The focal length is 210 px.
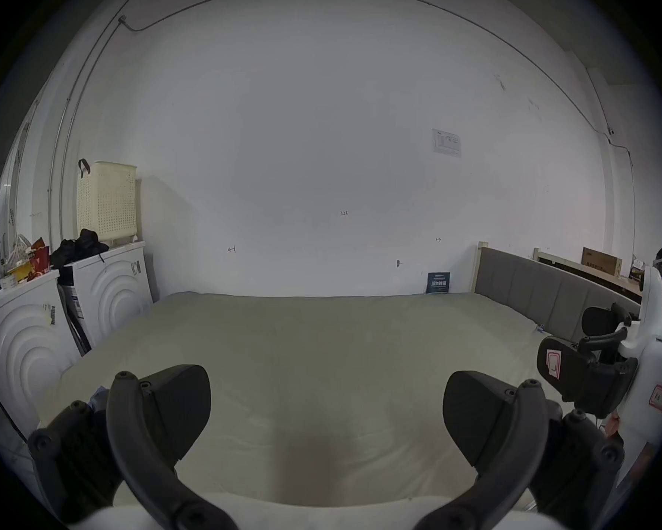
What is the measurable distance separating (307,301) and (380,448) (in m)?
0.829

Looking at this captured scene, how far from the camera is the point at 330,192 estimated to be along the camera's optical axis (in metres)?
1.103

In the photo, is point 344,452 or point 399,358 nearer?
point 344,452

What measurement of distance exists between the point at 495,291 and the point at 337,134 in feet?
4.219

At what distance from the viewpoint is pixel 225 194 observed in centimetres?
105.4

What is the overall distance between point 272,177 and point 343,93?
2.189 feet

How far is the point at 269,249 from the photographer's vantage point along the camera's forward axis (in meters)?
1.140

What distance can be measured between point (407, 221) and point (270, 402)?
3.676ft

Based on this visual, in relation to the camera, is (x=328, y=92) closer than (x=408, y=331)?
No

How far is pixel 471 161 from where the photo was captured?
110.9 centimetres

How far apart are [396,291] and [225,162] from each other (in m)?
1.271

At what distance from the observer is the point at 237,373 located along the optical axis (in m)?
0.523

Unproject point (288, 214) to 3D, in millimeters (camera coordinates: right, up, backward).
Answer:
(-228, 274, -1109)

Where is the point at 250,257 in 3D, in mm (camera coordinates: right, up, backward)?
(-455, 45, -1140)

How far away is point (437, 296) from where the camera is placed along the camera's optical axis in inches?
45.35

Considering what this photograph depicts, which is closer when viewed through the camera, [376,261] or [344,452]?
[344,452]

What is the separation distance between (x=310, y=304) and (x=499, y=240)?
1.415m

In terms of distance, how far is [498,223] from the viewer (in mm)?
1206

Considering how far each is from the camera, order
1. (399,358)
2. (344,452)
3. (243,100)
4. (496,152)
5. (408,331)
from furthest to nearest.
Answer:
1. (496,152)
2. (243,100)
3. (408,331)
4. (399,358)
5. (344,452)

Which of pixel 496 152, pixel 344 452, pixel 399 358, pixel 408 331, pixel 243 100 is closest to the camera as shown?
pixel 344 452

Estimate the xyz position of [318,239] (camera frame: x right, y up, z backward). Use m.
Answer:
(-0.068, 0.142, -1.150)

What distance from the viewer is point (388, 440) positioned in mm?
332

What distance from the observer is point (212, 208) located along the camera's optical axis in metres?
1.063
